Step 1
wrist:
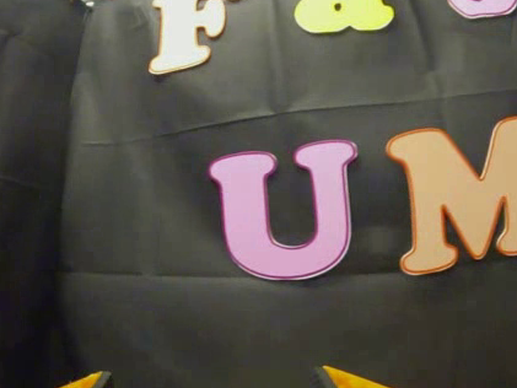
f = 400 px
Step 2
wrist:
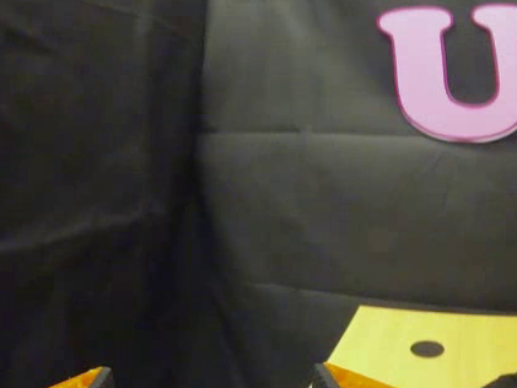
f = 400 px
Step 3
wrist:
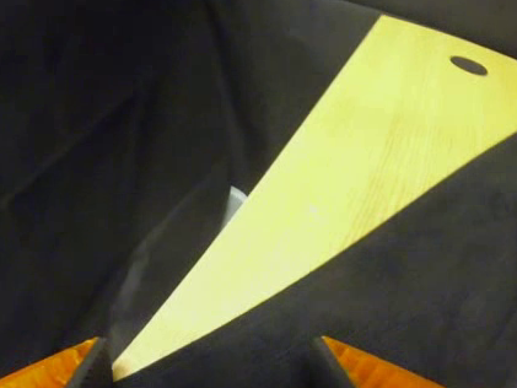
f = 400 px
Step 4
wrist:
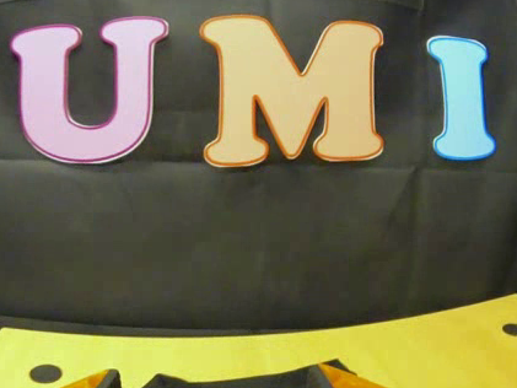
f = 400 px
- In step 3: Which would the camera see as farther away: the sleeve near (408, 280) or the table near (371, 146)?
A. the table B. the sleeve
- A
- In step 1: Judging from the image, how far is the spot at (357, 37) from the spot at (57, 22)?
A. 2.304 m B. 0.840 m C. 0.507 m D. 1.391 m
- B
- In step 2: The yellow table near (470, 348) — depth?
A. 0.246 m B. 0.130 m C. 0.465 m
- C
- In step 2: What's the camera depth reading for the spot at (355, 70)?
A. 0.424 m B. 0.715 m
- B
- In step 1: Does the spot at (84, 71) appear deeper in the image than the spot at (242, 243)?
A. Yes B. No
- A
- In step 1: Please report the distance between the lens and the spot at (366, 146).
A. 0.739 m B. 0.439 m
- A
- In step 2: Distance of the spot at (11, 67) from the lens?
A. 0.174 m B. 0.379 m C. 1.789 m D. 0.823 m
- B
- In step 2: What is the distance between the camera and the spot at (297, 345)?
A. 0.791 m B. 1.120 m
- A
